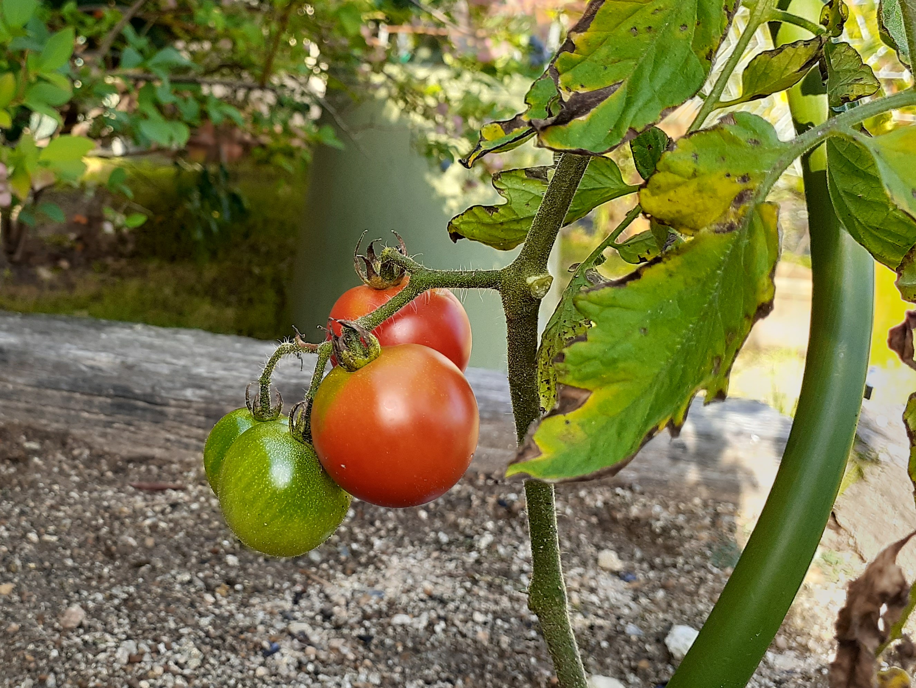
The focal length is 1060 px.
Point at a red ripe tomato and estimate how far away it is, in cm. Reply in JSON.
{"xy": [396, 426], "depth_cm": 19.9}
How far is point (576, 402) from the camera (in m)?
0.150
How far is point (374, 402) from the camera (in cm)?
19.8
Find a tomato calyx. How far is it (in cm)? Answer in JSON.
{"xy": [378, 266], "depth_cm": 22.6}
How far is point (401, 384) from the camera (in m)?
0.199
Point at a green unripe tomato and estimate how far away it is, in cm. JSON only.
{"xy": [278, 492], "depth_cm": 20.8}
